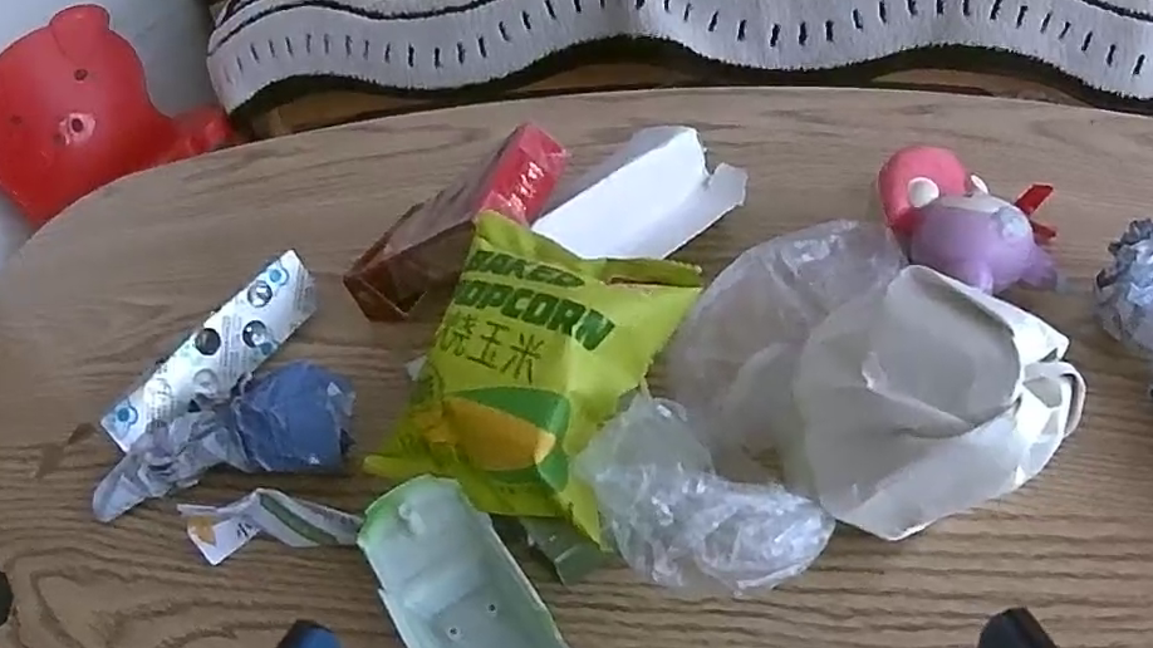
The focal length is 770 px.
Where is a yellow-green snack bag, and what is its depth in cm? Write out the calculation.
Location: (543, 339)
Opposite edges: (479, 508), (580, 257)
Span in pixels = sqrt((580 - 479)^2 + (508 - 257)^2) = 271 px
Actual span ≈ 7.5 cm
Depth = focal length * actual span / span in pixels = 770 * 7.5 / 271 = 21.3 cm
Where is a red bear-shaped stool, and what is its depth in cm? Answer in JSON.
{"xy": [62, 118], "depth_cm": 86.9}
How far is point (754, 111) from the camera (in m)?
0.402
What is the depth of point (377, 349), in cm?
29.6
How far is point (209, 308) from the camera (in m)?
0.339
